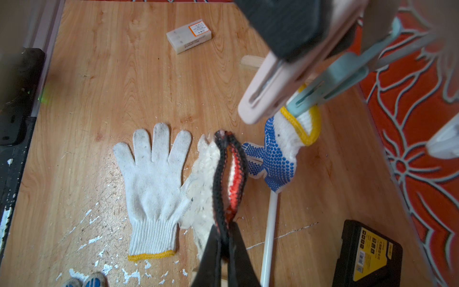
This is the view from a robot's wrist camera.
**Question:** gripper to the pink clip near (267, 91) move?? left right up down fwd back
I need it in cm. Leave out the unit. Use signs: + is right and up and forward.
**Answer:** 1.7, 7.5, 0.4

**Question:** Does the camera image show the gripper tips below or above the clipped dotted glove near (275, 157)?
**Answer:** below

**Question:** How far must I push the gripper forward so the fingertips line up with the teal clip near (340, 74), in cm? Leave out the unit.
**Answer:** 4.9

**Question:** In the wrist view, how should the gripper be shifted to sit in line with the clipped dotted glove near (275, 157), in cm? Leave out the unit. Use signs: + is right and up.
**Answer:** 4.9, 0.3

